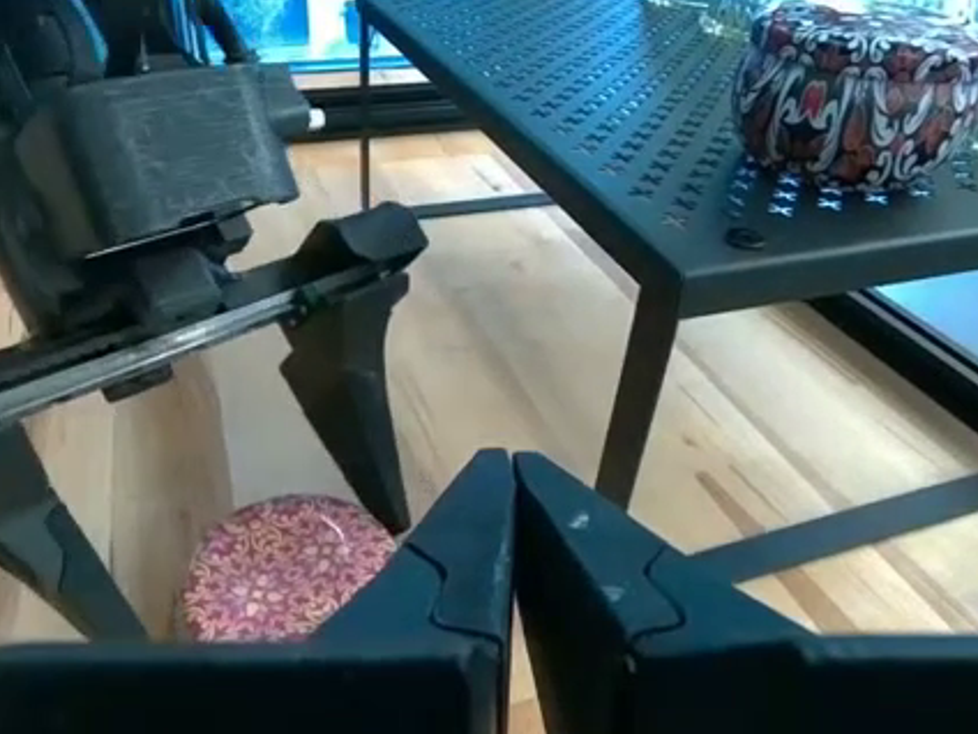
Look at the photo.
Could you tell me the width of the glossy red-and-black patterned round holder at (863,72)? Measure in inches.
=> 2.3 inches
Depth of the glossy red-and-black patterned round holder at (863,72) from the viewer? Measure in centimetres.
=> 18.0 centimetres
